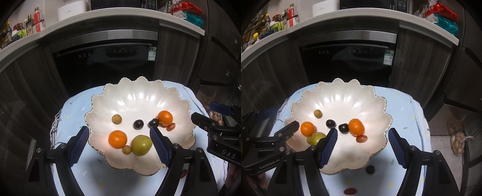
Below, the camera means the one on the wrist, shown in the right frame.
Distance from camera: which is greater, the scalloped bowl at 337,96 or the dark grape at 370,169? The scalloped bowl.
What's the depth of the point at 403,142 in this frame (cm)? 8.3 centimeters.
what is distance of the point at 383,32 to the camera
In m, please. 0.322 meters.
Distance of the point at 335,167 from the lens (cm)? 14.7 centimeters.
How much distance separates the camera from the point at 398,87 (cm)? 54.0 centimeters.
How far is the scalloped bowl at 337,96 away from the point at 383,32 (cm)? 34.7 centimeters.
